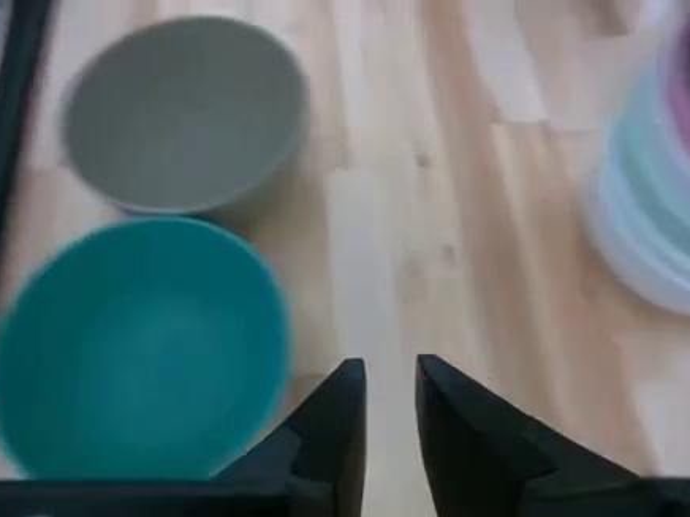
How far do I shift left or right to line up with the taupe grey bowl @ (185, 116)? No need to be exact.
Close to 12 cm left.

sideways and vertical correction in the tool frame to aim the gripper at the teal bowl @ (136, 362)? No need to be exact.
Shift 13 cm left and 9 cm down.

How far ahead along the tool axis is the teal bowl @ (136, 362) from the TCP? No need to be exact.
It's 18 cm.

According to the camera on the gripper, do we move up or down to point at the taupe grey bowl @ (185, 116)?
The gripper should go up.

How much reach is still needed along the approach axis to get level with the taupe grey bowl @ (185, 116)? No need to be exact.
28 cm from the fingertips.

